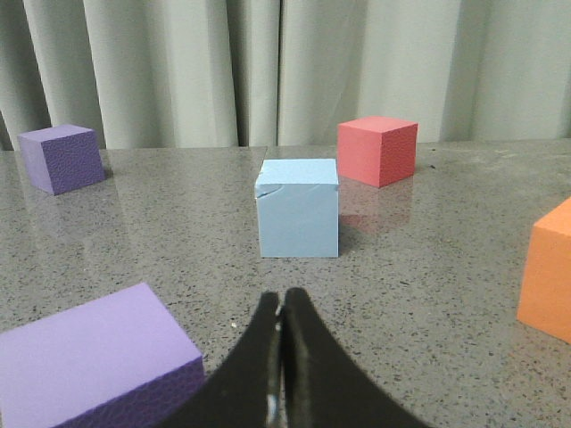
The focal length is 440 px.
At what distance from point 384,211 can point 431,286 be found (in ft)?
0.412

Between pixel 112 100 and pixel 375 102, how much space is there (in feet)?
1.215

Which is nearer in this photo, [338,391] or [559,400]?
[338,391]

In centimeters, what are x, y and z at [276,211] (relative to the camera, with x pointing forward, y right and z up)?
(32.4, -0.5, -0.6)

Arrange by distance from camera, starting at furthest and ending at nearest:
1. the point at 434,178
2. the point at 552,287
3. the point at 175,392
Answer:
the point at 434,178 > the point at 552,287 > the point at 175,392

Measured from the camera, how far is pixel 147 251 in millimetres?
354

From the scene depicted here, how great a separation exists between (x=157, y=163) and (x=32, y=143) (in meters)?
0.147

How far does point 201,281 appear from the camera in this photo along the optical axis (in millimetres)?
309

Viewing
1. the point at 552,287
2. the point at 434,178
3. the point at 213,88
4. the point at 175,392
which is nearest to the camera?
the point at 175,392

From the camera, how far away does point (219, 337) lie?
25.5 cm

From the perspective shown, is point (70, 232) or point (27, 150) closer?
point (70, 232)

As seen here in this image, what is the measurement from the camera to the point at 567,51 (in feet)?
1.887

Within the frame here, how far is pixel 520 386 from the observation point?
21.2cm

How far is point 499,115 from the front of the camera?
63.1 cm

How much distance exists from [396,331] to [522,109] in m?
0.498

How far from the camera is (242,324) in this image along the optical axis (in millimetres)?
264

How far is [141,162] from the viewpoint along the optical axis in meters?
0.583

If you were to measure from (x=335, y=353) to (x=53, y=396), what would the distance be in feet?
0.349

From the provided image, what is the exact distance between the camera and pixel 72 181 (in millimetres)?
489

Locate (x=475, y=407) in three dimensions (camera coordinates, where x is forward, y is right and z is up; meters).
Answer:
(0.203, 0.088, -0.093)

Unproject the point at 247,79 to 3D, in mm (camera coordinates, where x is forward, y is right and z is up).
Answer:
(614, -49, 173)

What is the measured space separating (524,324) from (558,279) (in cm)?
3.6

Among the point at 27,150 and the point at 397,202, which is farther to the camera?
the point at 27,150
